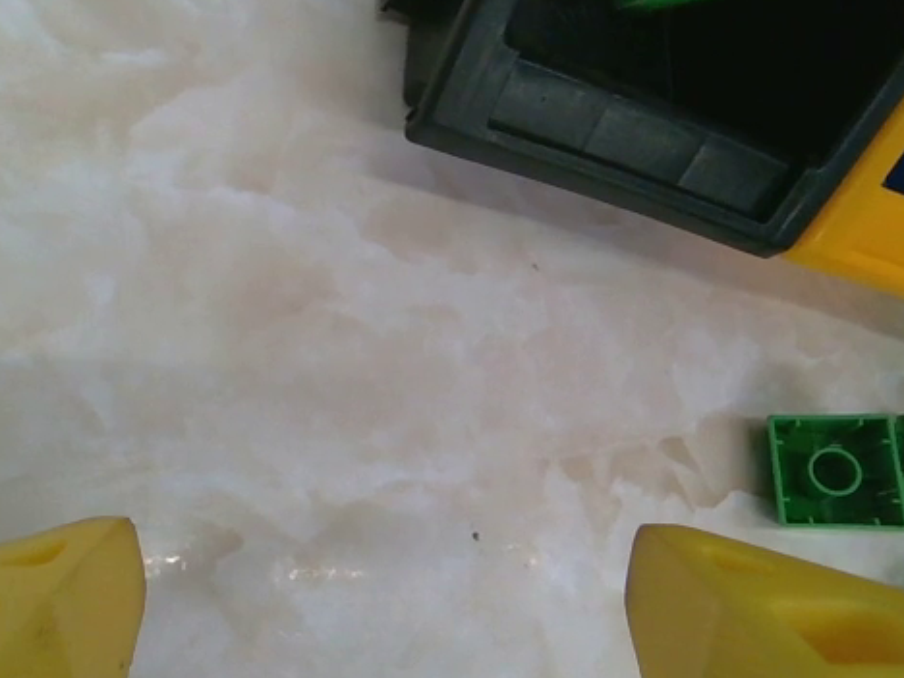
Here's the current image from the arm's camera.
Operator: Horizontally speaking, is the orange-yellow bin at (895, 228) right of the tool tip? Reply YES or NO.
Robot: YES
Operator: tcp to the orange-yellow bin at (895, 228) along the approach axis, how far
Robot: 13.7 centimeters
